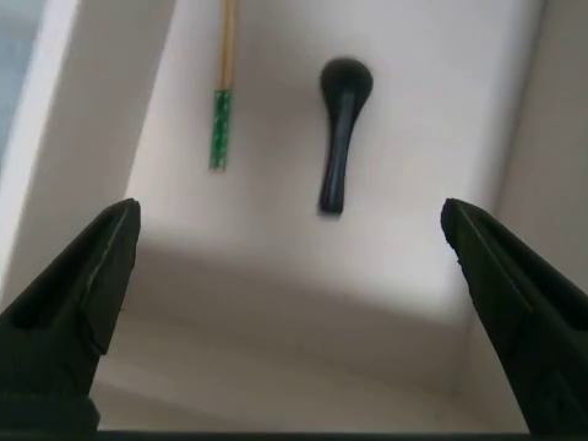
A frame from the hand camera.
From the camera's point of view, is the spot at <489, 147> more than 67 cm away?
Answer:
No.
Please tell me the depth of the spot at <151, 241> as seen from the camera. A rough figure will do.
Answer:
36 cm.
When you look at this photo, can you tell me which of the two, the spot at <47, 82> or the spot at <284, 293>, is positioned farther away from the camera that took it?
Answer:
The spot at <284, 293>.
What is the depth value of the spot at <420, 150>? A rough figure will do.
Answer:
36 cm.
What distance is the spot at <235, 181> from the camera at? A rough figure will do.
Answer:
37 cm.
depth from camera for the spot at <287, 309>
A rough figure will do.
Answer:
37 cm.
